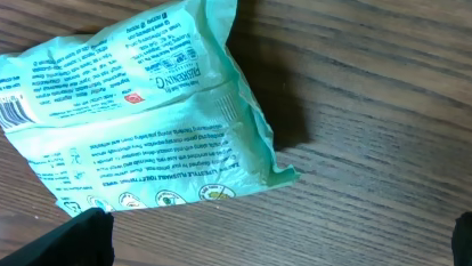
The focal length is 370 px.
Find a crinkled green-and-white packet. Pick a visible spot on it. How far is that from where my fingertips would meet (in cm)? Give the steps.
Where the fingertips would meet: pixel (290, 230), depth ≈ 9.5 cm
Crinkled green-and-white packet: pixel (124, 107), depth ≈ 12.8 cm
Ahead = object depth - fingertip depth = 12.8 - 9.5 = 3.3 cm
Right of the fingertips ≈ -5.8 cm
Down from the fingertips ≈ -3.0 cm
Straight-line distance = √(ahead² + right² + down²) = √(3.3² + (-5.8)² + (-3.0)²) = 7.3 cm
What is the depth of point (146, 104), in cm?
12.7
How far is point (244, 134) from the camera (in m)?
0.121
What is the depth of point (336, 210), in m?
0.159
